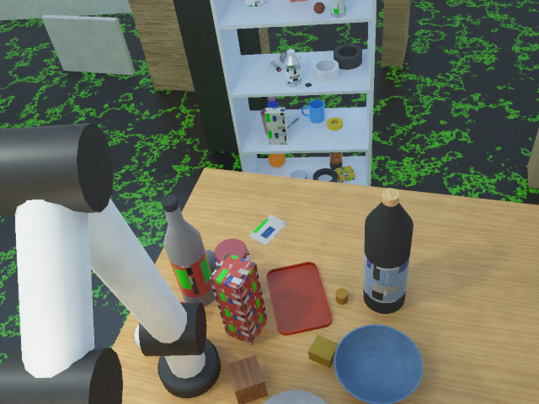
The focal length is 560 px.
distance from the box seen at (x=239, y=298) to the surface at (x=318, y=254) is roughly 320 mm
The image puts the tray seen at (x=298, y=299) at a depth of 1214 mm.
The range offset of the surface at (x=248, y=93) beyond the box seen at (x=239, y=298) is 1167 mm.
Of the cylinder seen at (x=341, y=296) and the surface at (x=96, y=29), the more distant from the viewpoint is the surface at (x=96, y=29).
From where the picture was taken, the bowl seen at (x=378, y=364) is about 1087 mm away.
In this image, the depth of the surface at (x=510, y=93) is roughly 2996 mm.
